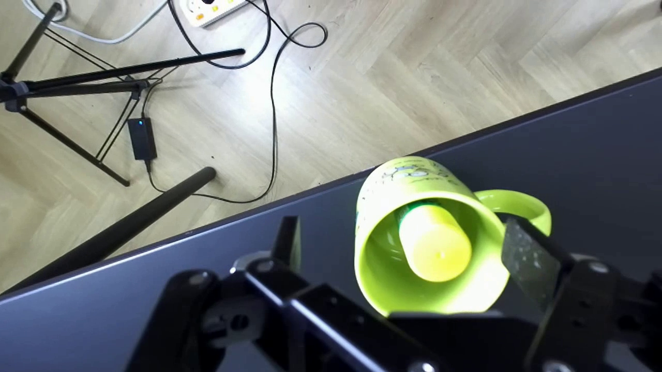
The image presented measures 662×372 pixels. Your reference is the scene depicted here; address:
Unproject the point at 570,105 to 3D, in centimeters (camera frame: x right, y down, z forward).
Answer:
(17.4, -6.1, 27.8)

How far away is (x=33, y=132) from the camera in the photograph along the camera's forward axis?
1.117 m

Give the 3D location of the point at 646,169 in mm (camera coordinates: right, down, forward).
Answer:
(236, -14, 286)

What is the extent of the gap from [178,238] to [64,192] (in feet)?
3.537

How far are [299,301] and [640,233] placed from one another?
1.077 ft

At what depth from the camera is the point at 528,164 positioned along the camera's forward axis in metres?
0.290

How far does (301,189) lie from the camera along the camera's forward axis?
1.101 meters

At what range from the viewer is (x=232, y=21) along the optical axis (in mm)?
986

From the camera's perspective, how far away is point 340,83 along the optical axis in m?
1.011

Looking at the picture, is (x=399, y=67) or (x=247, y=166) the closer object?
(x=399, y=67)

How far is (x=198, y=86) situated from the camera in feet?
3.417

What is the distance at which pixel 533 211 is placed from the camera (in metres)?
0.234

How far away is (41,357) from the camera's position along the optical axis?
1.230 feet

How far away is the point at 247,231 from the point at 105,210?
1056 mm

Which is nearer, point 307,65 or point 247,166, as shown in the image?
point 307,65

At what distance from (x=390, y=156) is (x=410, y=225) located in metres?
0.874

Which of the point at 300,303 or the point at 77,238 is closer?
the point at 300,303
